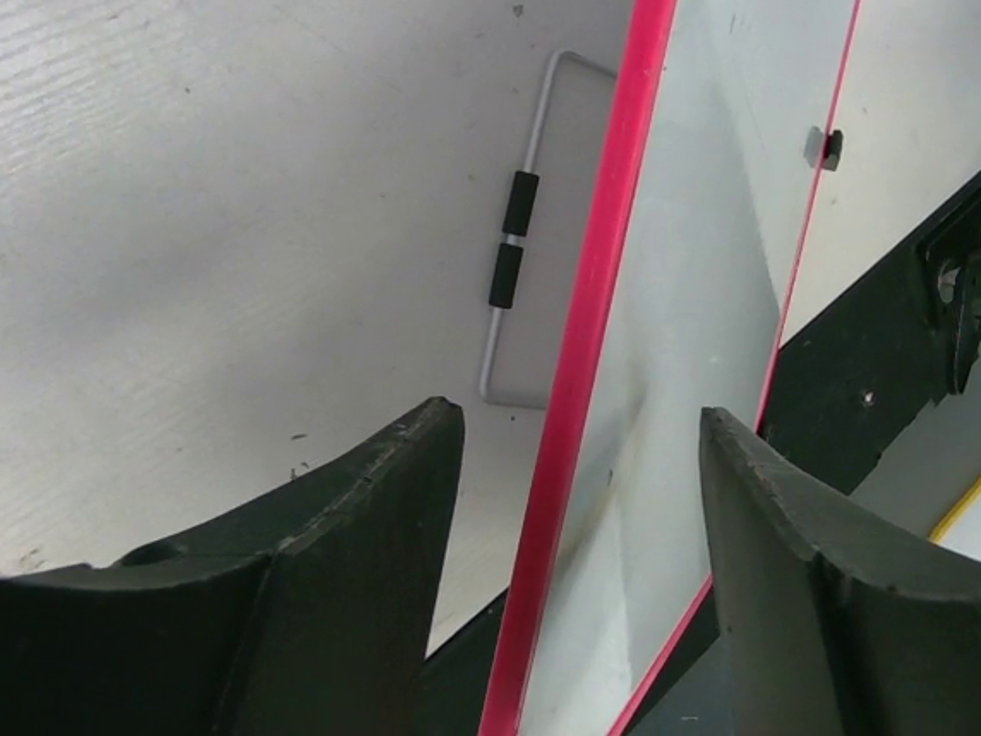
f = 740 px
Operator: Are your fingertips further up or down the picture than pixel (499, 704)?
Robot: In the picture, the fingertips appear further up.
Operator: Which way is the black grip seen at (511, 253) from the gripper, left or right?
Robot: Confirmed: left.
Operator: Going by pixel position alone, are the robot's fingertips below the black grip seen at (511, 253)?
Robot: Yes.
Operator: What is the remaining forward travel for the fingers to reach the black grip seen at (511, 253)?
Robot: 5.6 in or so.
